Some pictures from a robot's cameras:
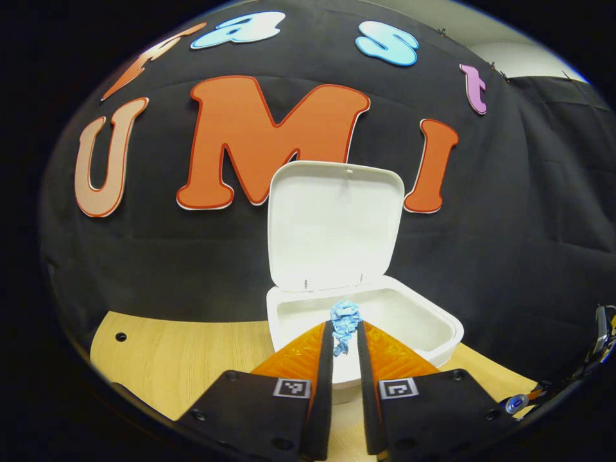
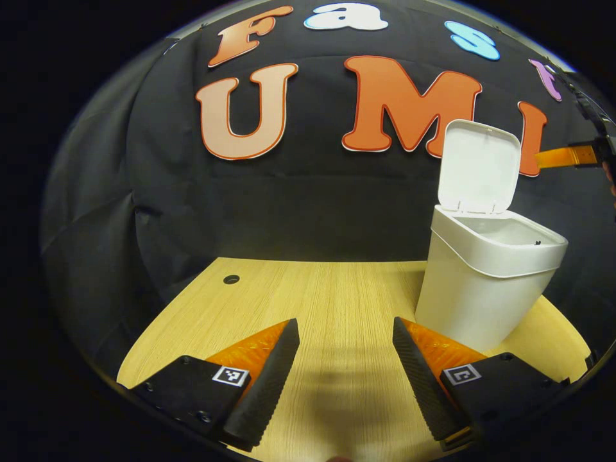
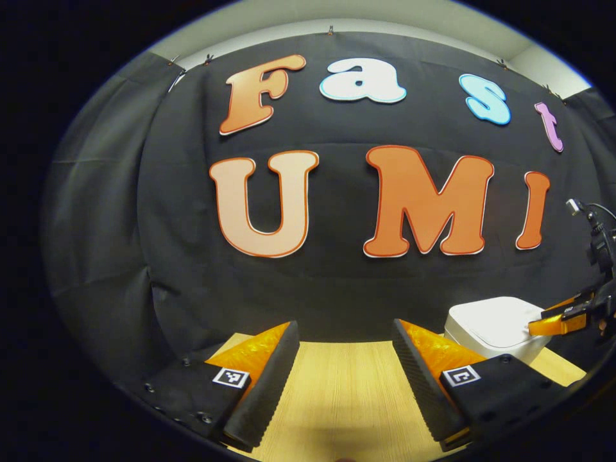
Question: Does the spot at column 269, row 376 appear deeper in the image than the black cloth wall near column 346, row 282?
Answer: No.

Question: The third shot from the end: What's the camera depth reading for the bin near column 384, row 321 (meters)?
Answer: 0.295 m.

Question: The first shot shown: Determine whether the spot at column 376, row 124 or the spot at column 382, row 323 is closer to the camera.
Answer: The spot at column 382, row 323.

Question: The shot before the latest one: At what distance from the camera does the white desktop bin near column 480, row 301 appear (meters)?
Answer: 0.174 m.

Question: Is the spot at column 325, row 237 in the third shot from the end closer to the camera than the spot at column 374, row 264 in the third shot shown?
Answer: Yes.

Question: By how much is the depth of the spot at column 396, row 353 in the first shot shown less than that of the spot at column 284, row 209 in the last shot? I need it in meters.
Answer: 0.403 m.

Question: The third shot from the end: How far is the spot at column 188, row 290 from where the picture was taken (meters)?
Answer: 0.422 m.

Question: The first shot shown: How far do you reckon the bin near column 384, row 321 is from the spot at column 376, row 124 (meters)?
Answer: 0.435 m.

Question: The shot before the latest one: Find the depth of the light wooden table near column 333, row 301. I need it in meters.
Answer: 0.485 m.

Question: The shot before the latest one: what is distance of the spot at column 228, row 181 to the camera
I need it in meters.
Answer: 0.533 m.

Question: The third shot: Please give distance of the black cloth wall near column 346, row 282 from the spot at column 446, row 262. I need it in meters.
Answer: 0.278 m.

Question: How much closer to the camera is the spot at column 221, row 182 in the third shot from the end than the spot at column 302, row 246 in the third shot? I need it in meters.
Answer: 0.158 m.

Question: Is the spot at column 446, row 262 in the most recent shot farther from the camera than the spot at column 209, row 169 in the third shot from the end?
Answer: Yes.

